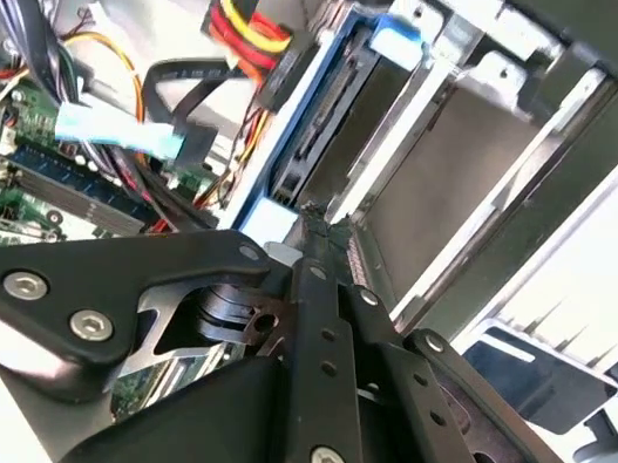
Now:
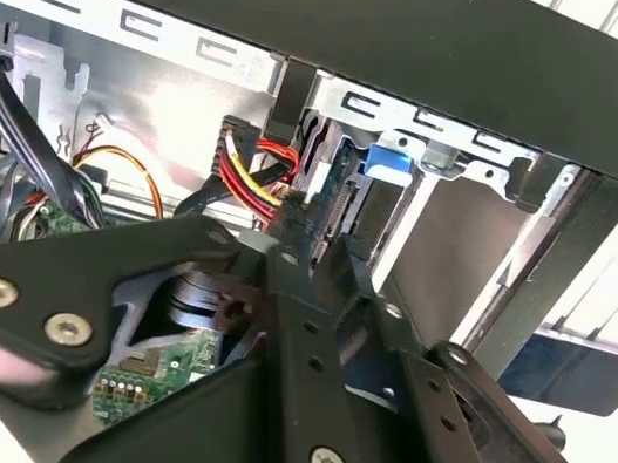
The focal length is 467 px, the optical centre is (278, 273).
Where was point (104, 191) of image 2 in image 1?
[86, 90]
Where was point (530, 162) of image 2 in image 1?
[551, 60]
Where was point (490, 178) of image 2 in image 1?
[504, 79]
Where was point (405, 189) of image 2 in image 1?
[411, 76]
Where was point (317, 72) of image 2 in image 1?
out of view
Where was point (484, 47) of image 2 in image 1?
out of view
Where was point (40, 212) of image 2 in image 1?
[11, 97]
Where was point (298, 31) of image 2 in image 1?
out of view
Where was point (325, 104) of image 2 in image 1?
out of view
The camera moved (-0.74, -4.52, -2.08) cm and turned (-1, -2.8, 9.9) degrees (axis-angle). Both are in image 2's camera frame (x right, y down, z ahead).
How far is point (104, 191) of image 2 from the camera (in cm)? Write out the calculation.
Match in image 1: (86, 90)
Lens distortion: small
With the camera's turn undone = (86, 90) rotated by (1, 2.8, -9.9) degrees = (82, 118)
Disparity in y = 118 - 191 = -73 px
Pixels from centre = 118 - 273 = -155 px
Depth = (focal length * move down - pixels from centre * move ahead) / disparity = (467 * (-4.52) - (-155) * (-2.08)) / (-73) = (-2110.84 - 322.4) / (-73) = -2433.24 / (-73) = 33.3 cm
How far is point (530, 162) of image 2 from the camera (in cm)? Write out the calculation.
Match in image 1: (551, 60)
Lens distortion: small
With the camera's turn undone = (551, 60) rotated by (1, 2.8, -9.9) degrees = (542, -4)
Disparity in y = -4 - 162 = -166 px
Pixels from centre = -4 - 273 = -277 px
Depth = (focal length * move down - pixels from centre * move ahead) / disparity = (467 * (-4.52) - (-277) * (-2.08)) / (-166) = (-2110.84 - 576.16) / (-166) = -2687 / (-166) = 16.2 cm
